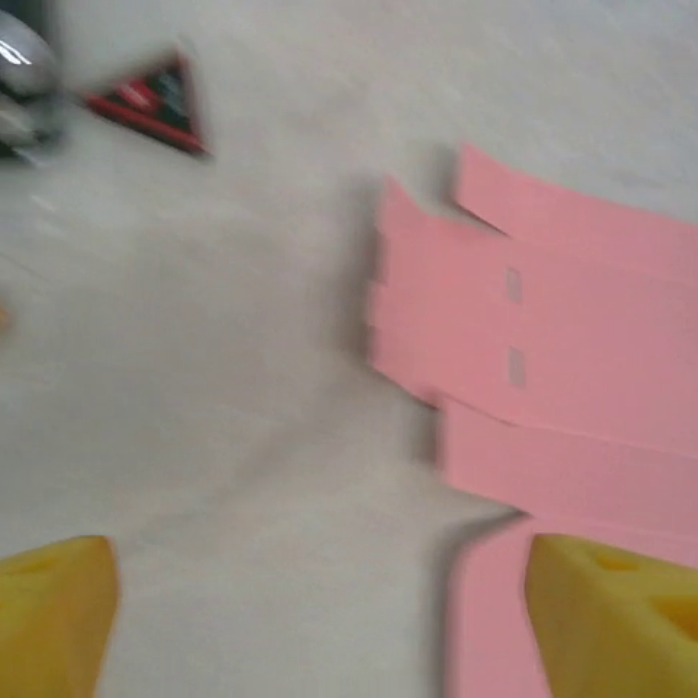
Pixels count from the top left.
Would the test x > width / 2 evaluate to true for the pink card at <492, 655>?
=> yes
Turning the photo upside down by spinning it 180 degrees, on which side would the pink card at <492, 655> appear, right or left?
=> left
